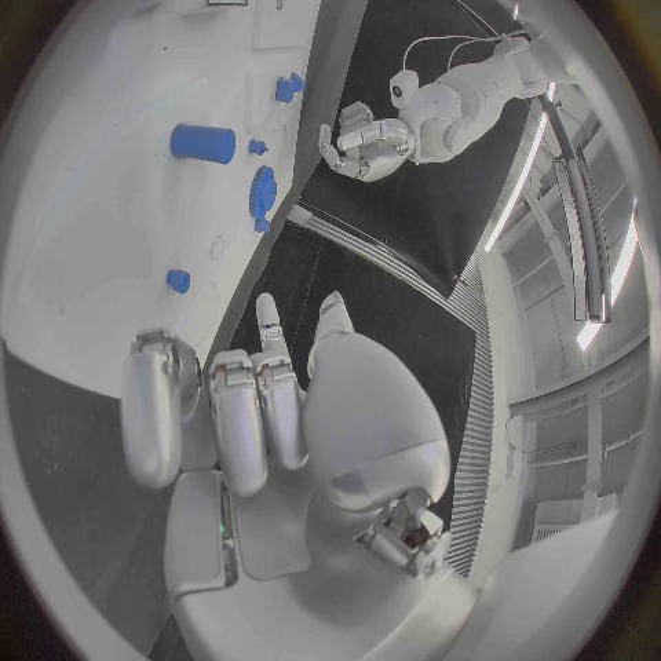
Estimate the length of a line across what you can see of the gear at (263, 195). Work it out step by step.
Real size ≈ 7.7 cm
Opposite edges: (263, 167), (263, 232)
Size in the image = 232 - 167 = 65 px
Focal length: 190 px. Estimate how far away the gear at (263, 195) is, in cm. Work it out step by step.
Distance from the camera = focal length · real size / size in the image = 190 · 7.7 / 65 = 22.5 cm
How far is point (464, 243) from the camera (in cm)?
85.8
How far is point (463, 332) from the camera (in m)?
1.070
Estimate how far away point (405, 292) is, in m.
1.003
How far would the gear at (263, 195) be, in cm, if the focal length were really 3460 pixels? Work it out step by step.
Distance from the camera = focal length · real size / size in the image = 3460 · 7.7 / 65 = 409.9 cm
